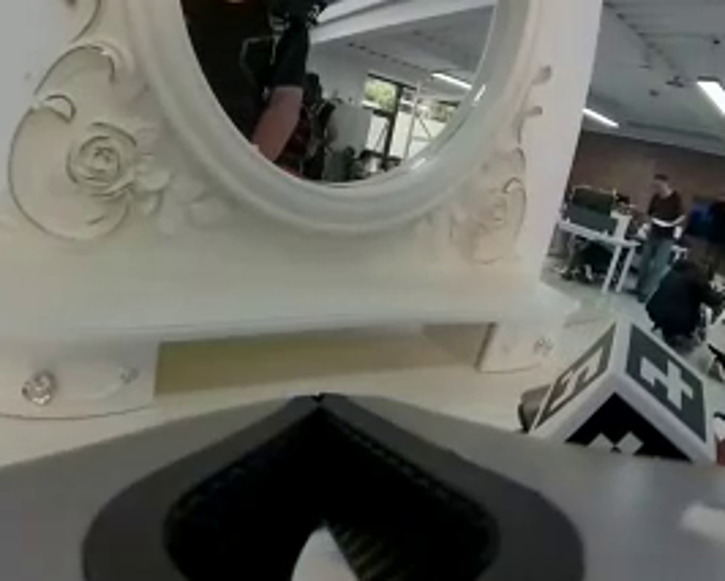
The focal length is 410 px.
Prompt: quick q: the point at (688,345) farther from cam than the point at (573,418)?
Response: yep

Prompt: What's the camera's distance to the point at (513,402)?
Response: 48.2 cm

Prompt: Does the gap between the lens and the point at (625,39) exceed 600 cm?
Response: nope

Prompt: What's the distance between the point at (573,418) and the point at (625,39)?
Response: 430.1 cm

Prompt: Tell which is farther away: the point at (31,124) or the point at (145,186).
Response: the point at (145,186)

